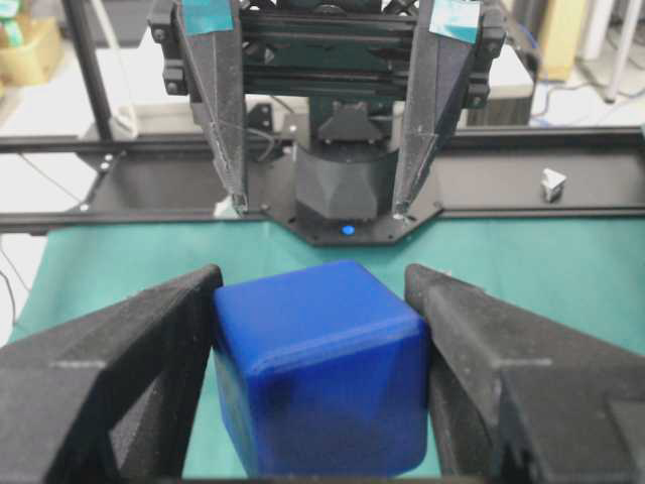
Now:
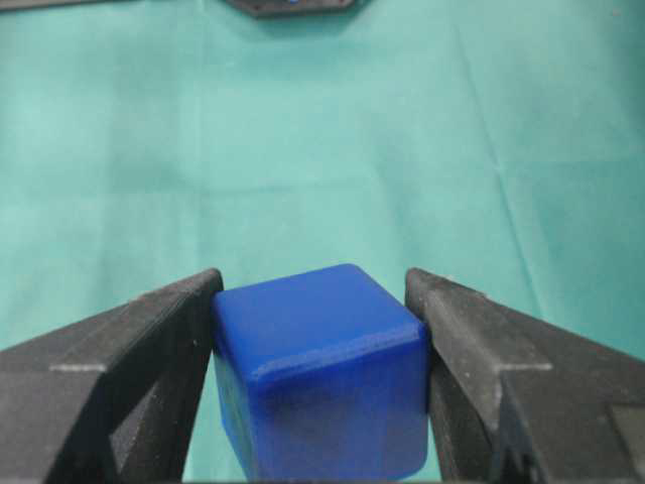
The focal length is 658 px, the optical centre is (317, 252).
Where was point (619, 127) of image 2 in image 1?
hidden
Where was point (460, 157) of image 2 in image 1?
hidden
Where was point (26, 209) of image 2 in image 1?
hidden
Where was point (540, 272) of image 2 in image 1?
out of view
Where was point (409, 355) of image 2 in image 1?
on the gripper
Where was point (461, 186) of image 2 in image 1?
hidden
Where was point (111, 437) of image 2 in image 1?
on the gripper
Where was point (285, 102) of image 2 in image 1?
hidden
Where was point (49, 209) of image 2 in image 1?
hidden
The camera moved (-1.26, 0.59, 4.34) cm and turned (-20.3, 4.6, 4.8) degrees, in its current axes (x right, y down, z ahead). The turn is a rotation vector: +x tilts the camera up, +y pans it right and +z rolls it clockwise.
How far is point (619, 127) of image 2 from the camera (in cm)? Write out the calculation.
Same point in image 1: hidden, so can't triangulate
Estimated depth ≈ 47.2 cm
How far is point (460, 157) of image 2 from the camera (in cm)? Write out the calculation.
Same point in image 1: hidden, so can't triangulate
Estimated depth ≈ 45.6 cm
